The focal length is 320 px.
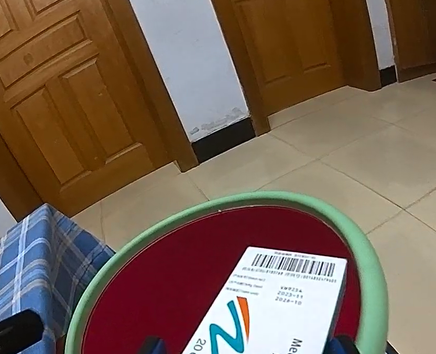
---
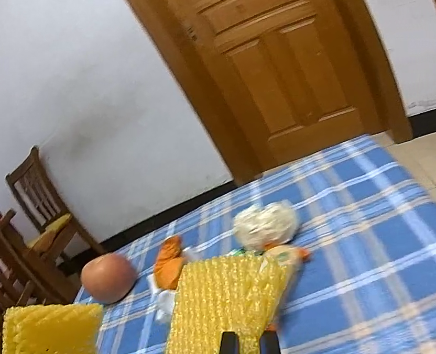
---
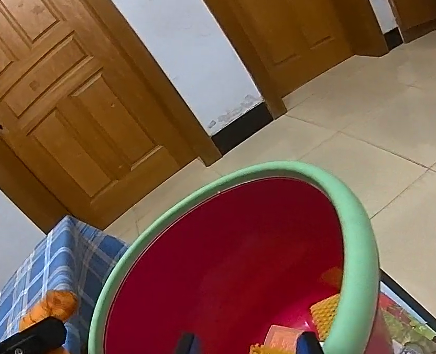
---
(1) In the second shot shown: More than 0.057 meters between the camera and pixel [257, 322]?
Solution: yes
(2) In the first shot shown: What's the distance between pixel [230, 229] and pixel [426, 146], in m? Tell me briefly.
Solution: The distance is about 1.31 meters.
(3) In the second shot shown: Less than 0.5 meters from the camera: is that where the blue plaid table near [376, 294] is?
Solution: yes
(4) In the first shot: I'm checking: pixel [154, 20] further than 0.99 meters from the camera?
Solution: yes
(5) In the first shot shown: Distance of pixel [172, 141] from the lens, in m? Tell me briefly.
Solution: I'd say 1.62 meters.
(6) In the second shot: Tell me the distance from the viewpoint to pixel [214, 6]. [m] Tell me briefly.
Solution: About 1.58 meters.
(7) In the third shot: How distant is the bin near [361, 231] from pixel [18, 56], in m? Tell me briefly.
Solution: Roughly 1.85 meters.
